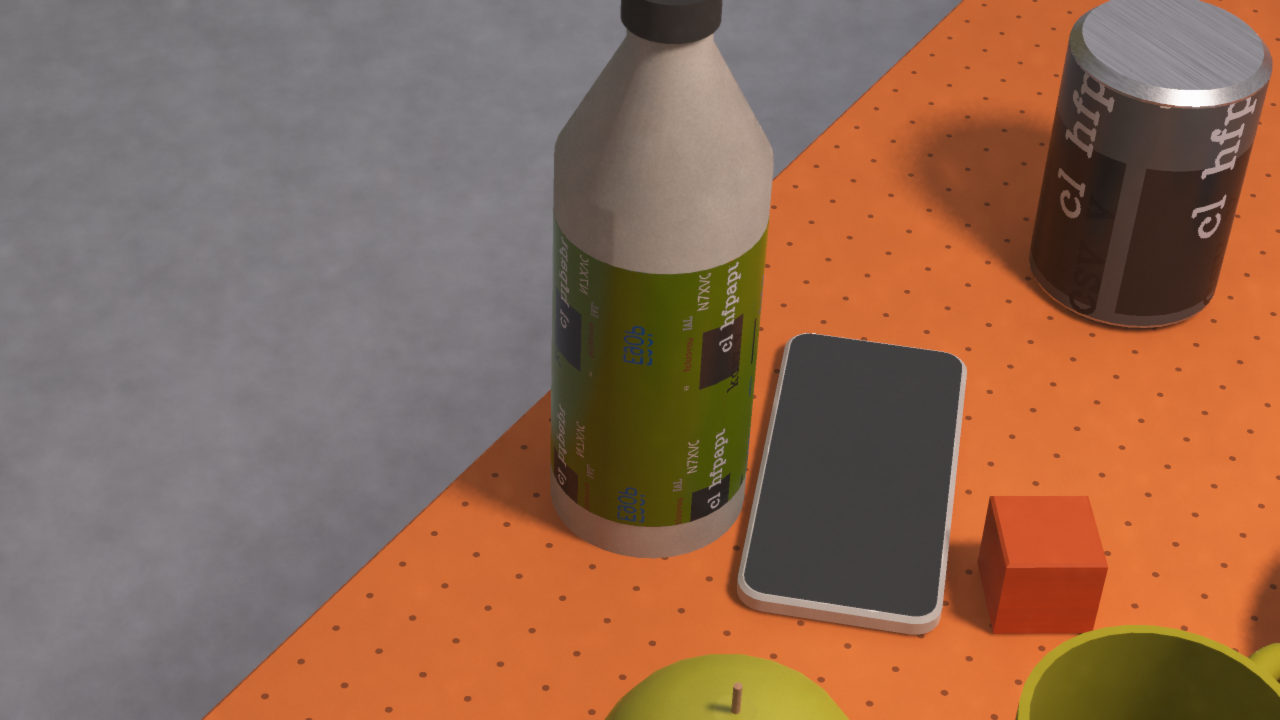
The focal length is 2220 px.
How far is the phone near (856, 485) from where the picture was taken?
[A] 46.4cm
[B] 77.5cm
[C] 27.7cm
B
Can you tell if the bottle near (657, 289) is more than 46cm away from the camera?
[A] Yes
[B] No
A
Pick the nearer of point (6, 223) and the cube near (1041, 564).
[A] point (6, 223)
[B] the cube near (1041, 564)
B
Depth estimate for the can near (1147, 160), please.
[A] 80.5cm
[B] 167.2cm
A
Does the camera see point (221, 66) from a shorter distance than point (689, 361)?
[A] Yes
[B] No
B
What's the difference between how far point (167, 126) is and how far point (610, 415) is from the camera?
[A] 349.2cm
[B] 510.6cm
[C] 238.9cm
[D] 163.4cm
D
